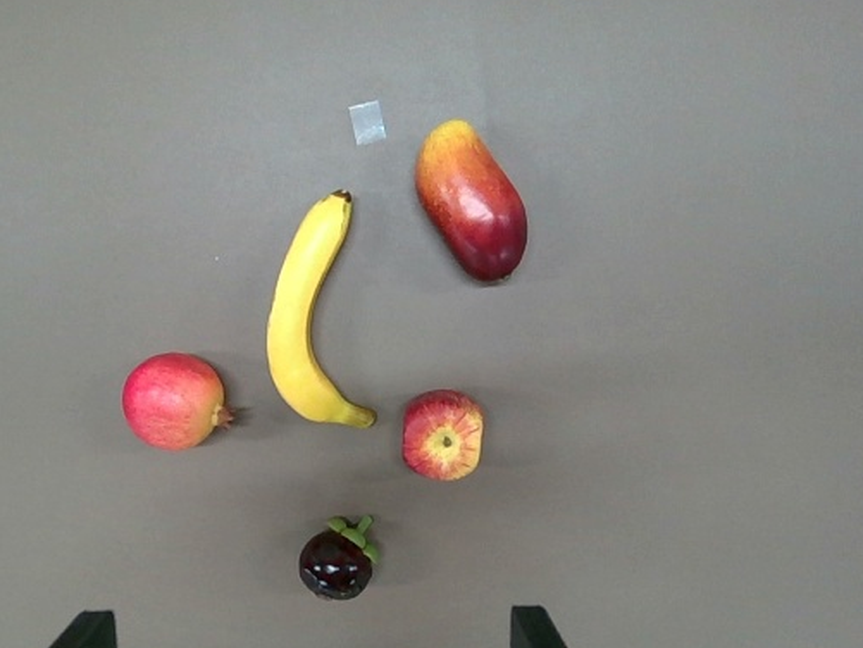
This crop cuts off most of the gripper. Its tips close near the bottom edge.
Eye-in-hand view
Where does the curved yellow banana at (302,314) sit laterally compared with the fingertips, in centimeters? Just about 3.5 cm to the left.
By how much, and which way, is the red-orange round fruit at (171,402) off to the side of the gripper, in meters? Approximately 0.133 m to the left.
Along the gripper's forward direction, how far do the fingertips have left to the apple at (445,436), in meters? About 0.336 m along the axis.
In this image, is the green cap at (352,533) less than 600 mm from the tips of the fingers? Yes
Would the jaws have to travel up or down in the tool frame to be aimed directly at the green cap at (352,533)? It's down.
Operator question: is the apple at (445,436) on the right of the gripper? Yes
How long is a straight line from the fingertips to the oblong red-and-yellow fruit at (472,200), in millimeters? 369 mm away.
